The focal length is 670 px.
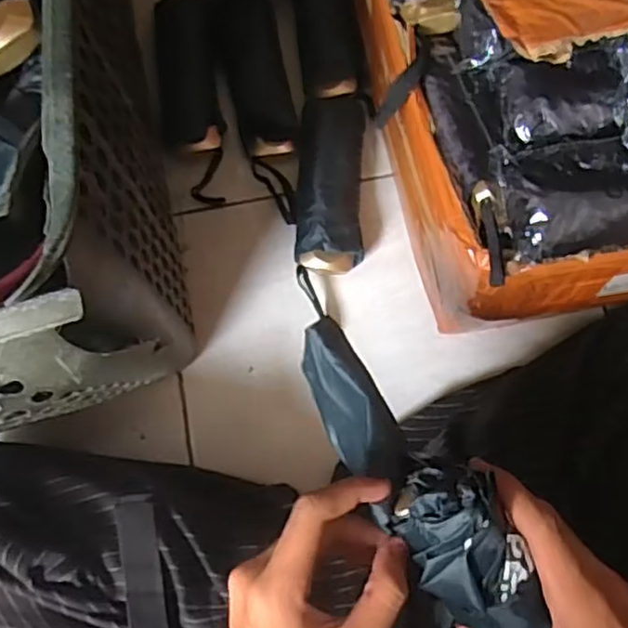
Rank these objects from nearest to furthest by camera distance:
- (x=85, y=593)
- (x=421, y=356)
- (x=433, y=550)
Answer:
(x=433, y=550) → (x=85, y=593) → (x=421, y=356)

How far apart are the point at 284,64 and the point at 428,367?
1.086 feet

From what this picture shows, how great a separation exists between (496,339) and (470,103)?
0.23 meters

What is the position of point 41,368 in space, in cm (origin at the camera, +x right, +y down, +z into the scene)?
(-12.9, 2.6, 32.3)

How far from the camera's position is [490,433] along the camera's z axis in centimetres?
50.3

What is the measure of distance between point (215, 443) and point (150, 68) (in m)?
0.38

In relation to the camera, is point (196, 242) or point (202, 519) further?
point (196, 242)

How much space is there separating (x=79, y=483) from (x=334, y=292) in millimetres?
274

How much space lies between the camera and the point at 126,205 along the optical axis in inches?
17.34

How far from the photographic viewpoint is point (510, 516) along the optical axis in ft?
1.02

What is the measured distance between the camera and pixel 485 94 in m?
0.47

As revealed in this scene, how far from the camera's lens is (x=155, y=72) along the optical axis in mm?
665

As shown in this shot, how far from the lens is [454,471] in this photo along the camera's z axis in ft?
1.01

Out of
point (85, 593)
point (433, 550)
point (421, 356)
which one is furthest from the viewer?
point (421, 356)

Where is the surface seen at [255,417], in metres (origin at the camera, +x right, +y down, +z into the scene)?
(-0.054, 0.095, 0.615)

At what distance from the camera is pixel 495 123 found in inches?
17.97

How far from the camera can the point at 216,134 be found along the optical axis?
0.65 metres

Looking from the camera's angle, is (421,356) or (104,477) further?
(421,356)

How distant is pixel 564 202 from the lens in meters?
0.40

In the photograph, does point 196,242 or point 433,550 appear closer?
point 433,550

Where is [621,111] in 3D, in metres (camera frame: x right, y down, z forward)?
(0.193, -0.127, 0.412)

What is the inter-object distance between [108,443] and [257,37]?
41.5 cm
